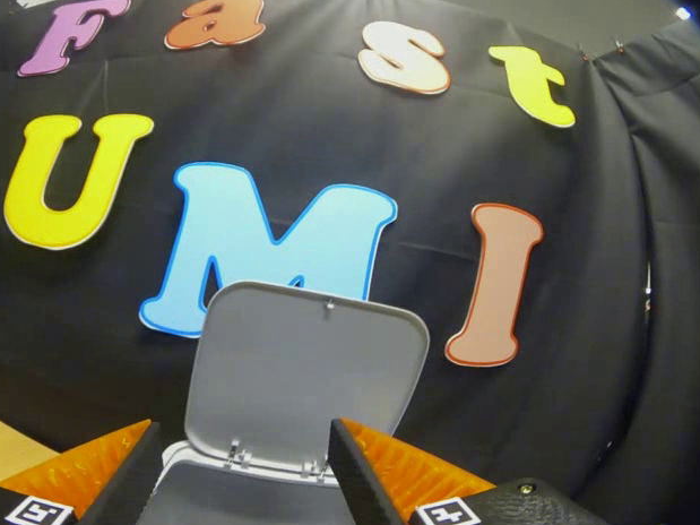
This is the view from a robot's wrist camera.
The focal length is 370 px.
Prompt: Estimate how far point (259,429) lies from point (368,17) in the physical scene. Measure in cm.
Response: 86.9 cm

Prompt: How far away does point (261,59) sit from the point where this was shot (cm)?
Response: The camera is 57.3 cm from point (261,59).

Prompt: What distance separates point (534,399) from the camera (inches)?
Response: Somewhere near 23.0 in.

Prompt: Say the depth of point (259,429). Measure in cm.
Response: The camera is 29.7 cm from point (259,429).

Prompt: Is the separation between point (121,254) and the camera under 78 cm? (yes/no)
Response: Yes.

